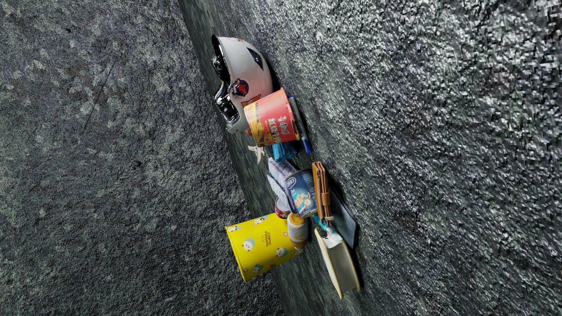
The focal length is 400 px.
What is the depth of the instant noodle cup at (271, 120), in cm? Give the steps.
Endpoints: (266, 95), (284, 142)
Real size ~ 12.4 cm
Size in the image = sqrt((284 - 266)**2 + (142 - 95)**2) = 50 px
Depth = focal length * real size / size in the image = 400 * 12.4 / 50 = 99.2 cm
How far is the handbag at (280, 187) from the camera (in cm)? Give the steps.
Endpoints: (287, 160), (288, 209)
Real size ~ 15.1 cm
Size in the image = sqrt((288 - 287)**2 + (209 - 160)**2) = 49 px
Depth = focal length * real size / size in the image = 400 * 15.1 / 49 = 123.3 cm
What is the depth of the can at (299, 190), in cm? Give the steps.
Endpoints: (299, 170), (306, 217)
Real size ~ 12.4 cm
Size in the image = sqrt((306 - 299)**2 + (217 - 170)**2) = 48 px
Depth = focal length * real size / size in the image = 400 * 12.4 / 48 = 103.3 cm
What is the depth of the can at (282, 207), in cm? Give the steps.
Endpoints: (275, 200), (287, 217)
Real size ~ 7.4 cm
Size in the image = sqrt((287 - 275)**2 + (217 - 200)**2) = 21 px
Depth = focal length * real size / size in the image = 400 * 7.4 / 21 = 141.0 cm
